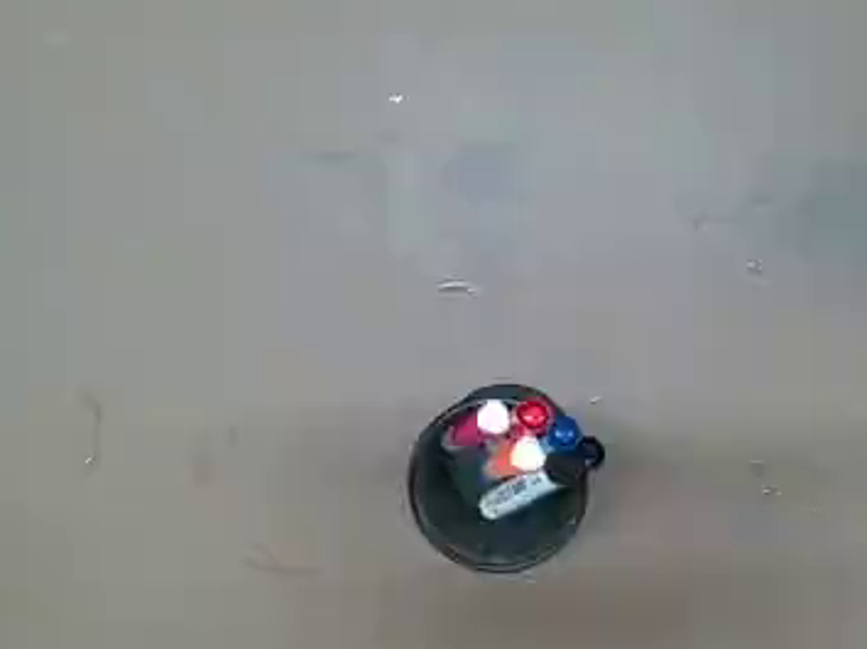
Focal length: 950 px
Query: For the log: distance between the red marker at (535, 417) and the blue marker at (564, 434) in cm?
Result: 1.5 cm
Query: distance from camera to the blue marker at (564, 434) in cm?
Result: 43.3 cm
